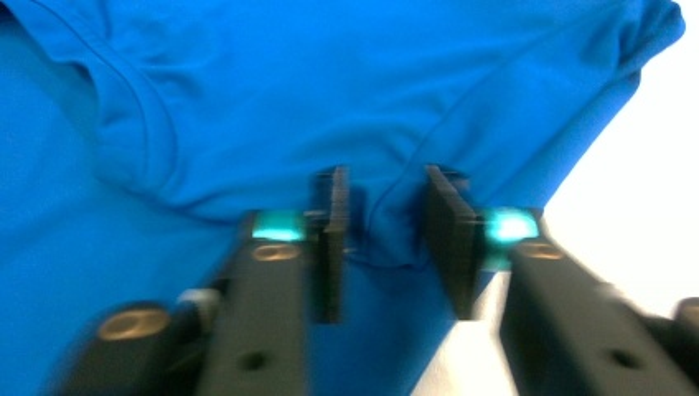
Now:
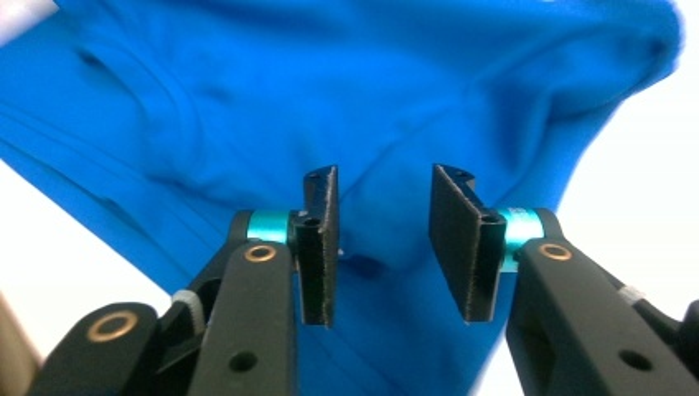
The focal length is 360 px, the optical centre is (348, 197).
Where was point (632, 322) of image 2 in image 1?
on the gripper
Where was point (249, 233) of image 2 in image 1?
on the gripper
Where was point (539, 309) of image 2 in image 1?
on the gripper
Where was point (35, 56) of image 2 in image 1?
out of view
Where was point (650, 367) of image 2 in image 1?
on the gripper
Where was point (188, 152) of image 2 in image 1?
[89, 187]
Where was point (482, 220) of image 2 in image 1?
on the gripper
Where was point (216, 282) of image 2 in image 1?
on the gripper
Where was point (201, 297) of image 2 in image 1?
on the gripper
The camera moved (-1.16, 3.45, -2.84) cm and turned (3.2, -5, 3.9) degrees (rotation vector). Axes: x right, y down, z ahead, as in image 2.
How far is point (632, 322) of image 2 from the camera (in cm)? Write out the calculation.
In image 1: it moves with the camera, so can't triangulate
Depth by eye ≈ 5.3 cm
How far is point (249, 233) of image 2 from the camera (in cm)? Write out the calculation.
In image 1: it moves with the camera, so can't triangulate
Depth by eye ≈ 8.2 cm
